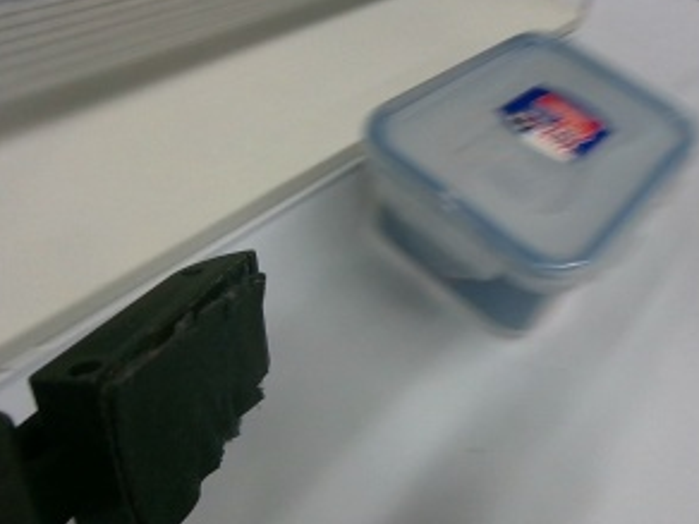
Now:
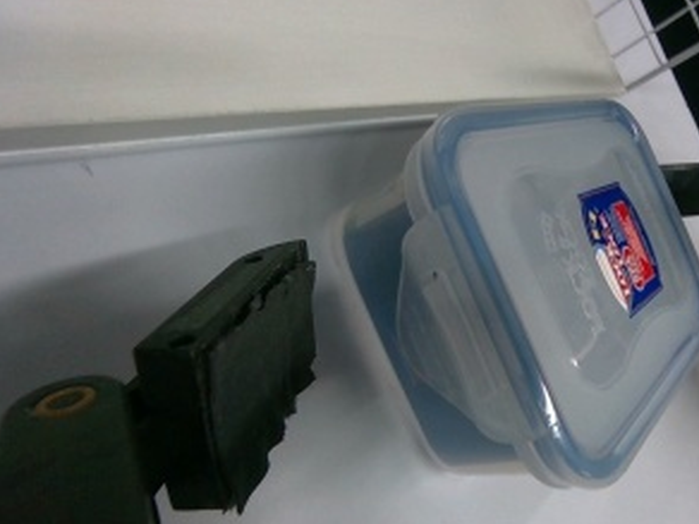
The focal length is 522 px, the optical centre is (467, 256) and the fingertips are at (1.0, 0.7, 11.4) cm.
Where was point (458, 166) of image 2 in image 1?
[388, 139]
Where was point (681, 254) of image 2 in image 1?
[630, 100]
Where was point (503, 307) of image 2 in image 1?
[449, 201]
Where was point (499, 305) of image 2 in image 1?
[444, 197]
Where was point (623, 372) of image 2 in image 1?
[586, 198]
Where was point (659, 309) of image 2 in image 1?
[621, 145]
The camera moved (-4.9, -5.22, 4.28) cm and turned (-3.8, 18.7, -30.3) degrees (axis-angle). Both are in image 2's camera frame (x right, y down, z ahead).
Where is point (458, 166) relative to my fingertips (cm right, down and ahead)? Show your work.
Same point in image 1: (388, 139)
Lens distortion: small
With the camera's turn undone = (388, 139) rotated by (3.8, -18.7, 30.3) degrees = (294, 17)
Disparity in x = 294 − 458 = -164 px
Pixels from centre = 294 − 467 = -173 px
Depth = (focal length × move right − pixels from centre × move ahead) ÷ disparity = (522 × (-4.9) − (-173) × 4.28) ÷ (-164) = (-2557.8 − (-740.44)) ÷ (-164) = -1817.36 ÷ (-164) = 11.1 cm
Right of the camera = (x − centre x) × depth ÷ focal length = (458 − 467) × 11.1 ÷ 522 = -0.2 cm
Down from the camera = (y − centre y) × depth ÷ focal length = (166 − 256) × 11.1 ÷ 522 = -1.9 cm
From the fingertips = (right, down, depth) − fingertips = (-0.2, -1.9, 11.1) − (1.0, 0.7, 11.4) = (-1.2, -2.6, -0.3) cm
Between the fingers? no
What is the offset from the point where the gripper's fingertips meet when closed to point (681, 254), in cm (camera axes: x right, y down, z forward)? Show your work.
Same point in image 1: (630, 100)
Lens distortion: small
With the camera's turn undone = (630, 100) rotated by (3.8, -18.7, 30.3) degrees = (525, 131)
Disparity in x = 525 − 681 = -156 px
Pixels from centre = 525 − 467 = 58 px
Depth = (focal length × move right − pixels from centre × move ahead) ÷ disparity = (522 × (-4.9) − 58 × 4.28) ÷ (-156) = (-2557.8 − 248.24) ÷ (-156) = -2806.04 ÷ (-156) = 18.0 cm
Right of the camera = (x − centre x) × depth ÷ focal length = (681 − 467) × 18.0 ÷ 522 = 7.4 cm
Down from the camera = (y − centre y) × depth ÷ focal length = (254 − 256) × 18.0 ÷ 522 = -0.1 cm
From the fingertips = (right, down, depth) − fingertips = (7.4, -0.1, 18.0) − (1.0, 0.7, 11.4) = (6.4, -0.8, 6.6) cm
Between the fingers? no
